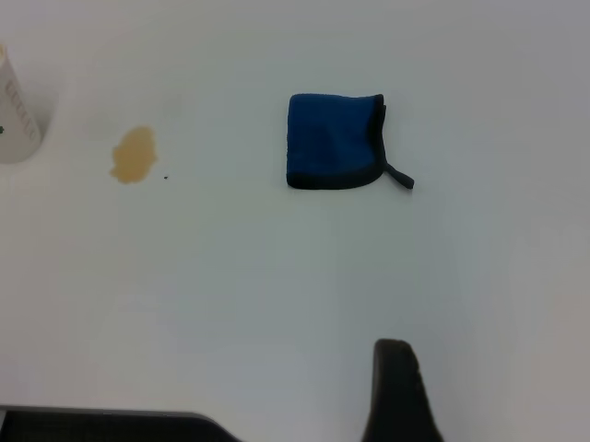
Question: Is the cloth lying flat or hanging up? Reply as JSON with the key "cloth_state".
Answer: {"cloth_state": "lying flat"}

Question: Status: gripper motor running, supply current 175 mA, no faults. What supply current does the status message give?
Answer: 175 mA

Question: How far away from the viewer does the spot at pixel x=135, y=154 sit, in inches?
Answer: In camera coordinates, the spot at pixel x=135, y=154 has a depth of 24.3 inches.

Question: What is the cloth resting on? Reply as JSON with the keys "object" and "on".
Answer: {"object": "cloth", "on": "white surface"}

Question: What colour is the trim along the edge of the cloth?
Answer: Black

